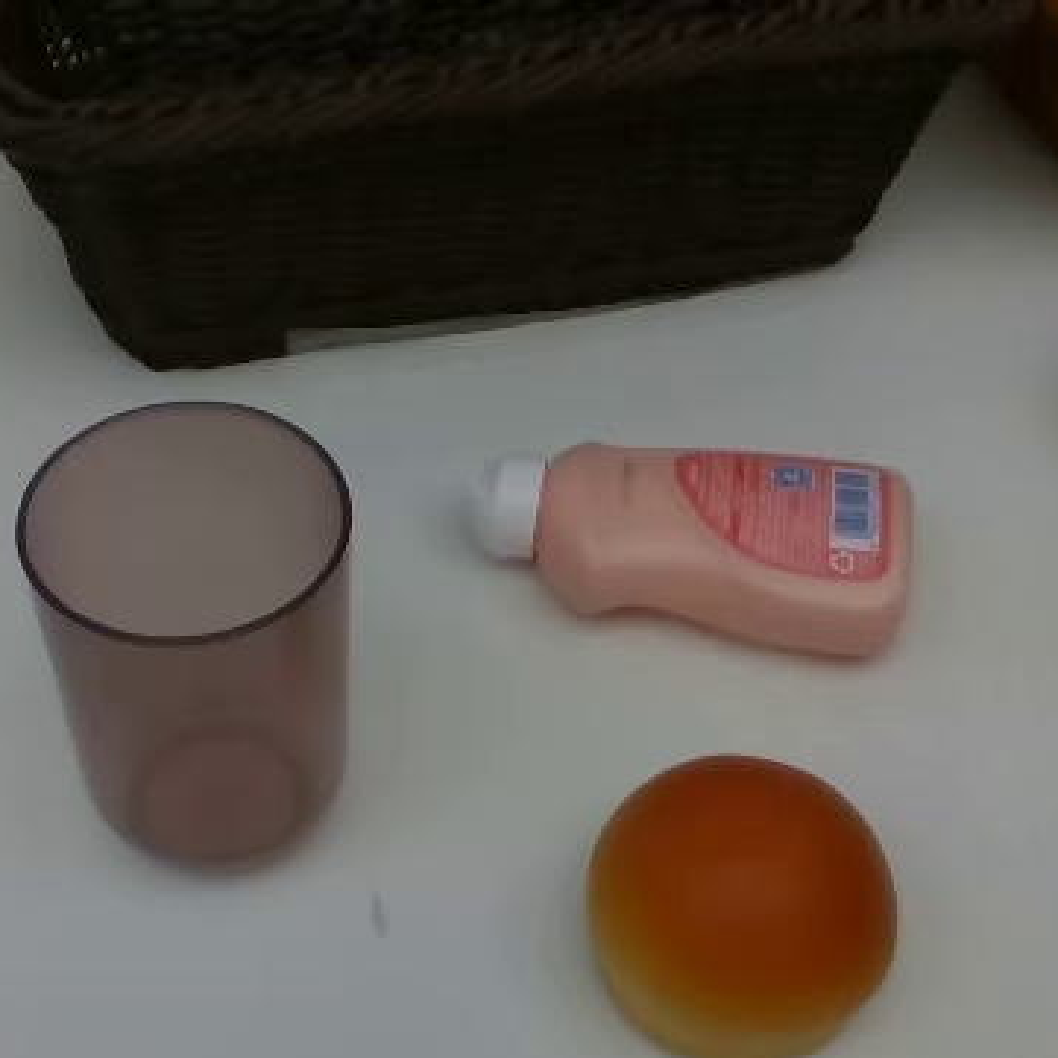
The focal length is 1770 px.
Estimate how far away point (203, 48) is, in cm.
59.5
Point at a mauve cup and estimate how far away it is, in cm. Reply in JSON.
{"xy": [183, 534], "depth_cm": 39.0}
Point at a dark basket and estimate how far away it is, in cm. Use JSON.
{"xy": [256, 174], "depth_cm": 46.4}
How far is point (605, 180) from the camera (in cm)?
49.6
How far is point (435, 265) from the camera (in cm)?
51.3
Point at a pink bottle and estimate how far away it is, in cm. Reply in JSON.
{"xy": [775, 549], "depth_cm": 44.8}
